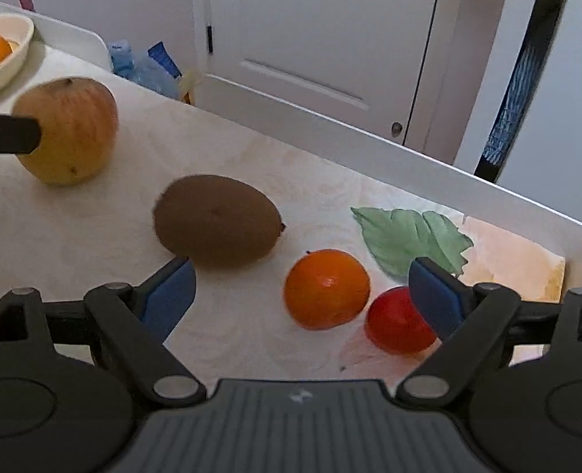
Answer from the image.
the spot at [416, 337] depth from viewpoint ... 0.180 meters
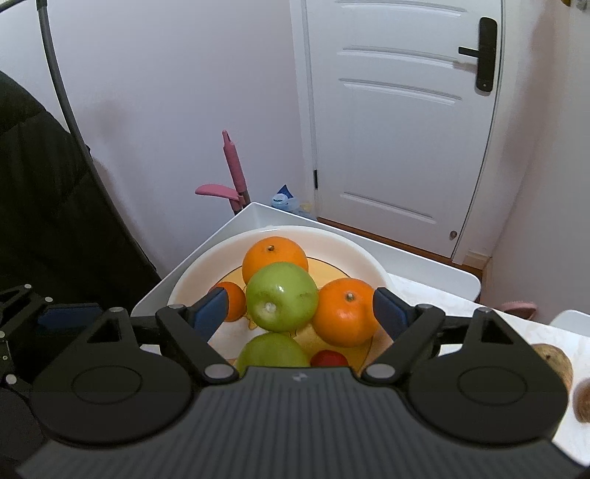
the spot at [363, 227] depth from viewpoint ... 1.442 meters
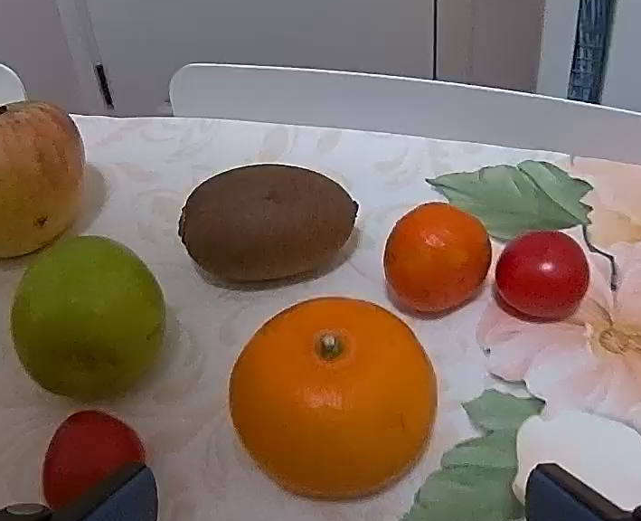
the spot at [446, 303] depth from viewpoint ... 0.232 meters
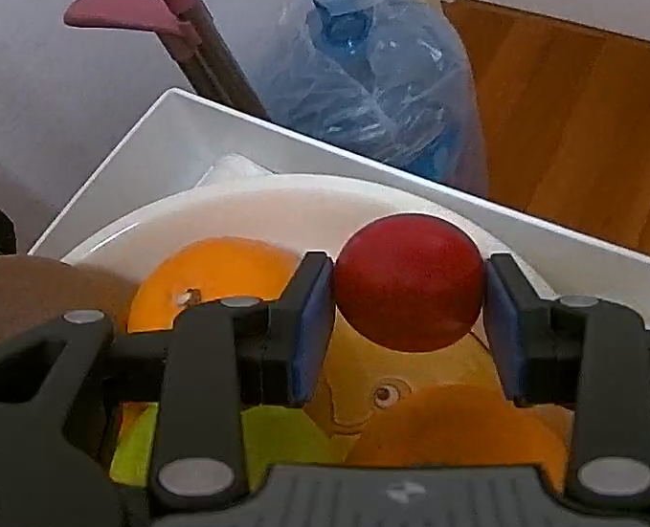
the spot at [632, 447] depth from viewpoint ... 0.064 meters
